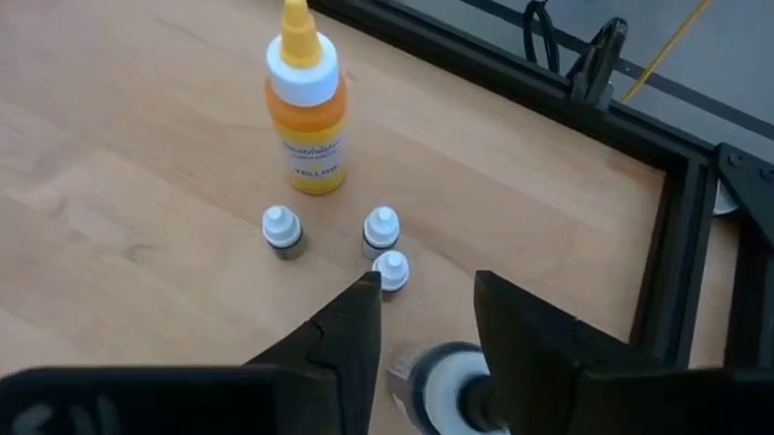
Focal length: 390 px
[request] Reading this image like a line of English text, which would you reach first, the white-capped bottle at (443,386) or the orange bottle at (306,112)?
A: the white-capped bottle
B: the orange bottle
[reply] B
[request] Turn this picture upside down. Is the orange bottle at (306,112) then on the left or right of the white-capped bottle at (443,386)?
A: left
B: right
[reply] B
